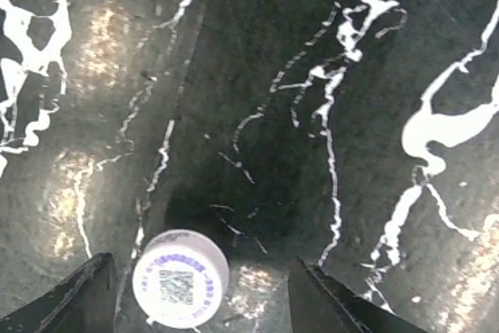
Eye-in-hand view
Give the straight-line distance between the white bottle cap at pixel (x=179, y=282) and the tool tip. ~1.8 cm
